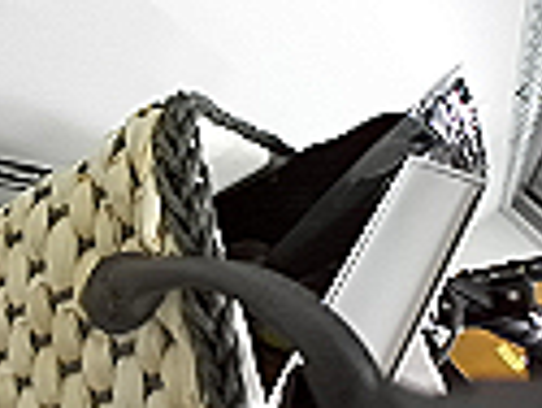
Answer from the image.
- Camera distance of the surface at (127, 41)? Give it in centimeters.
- 46.0 cm.
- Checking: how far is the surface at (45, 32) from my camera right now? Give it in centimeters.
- 40.2 cm.
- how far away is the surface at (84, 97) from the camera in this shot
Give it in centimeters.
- 48.6 cm.
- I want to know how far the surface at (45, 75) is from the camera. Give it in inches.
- 17.2 in.
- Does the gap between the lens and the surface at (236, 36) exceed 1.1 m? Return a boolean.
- False
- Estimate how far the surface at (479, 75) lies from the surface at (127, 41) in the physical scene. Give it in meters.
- 1.016 m.
